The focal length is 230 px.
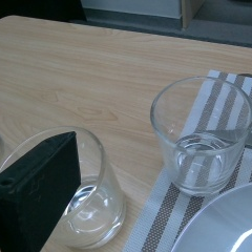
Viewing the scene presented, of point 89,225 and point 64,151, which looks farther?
point 89,225

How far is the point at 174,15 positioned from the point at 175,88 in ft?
4.817

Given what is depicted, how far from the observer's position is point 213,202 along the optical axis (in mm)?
178

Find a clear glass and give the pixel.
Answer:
(202, 132)

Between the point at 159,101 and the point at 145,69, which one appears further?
the point at 145,69

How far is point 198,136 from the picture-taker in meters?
0.229

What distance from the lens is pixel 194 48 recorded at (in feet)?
1.121

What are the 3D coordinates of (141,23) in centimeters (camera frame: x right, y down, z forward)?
(11.0, -72.0, 160.1)

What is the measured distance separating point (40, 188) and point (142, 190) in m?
0.162

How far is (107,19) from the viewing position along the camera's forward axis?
1.736 metres

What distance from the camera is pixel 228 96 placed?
174 mm

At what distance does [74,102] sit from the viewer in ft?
1.062

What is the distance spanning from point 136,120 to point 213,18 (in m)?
1.526

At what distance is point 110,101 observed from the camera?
12.15 inches

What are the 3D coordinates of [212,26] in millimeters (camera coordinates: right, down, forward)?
(566, -652, 1421)

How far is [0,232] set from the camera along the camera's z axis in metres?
0.063

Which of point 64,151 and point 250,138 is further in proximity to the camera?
point 250,138

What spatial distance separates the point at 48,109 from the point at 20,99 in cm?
5.8
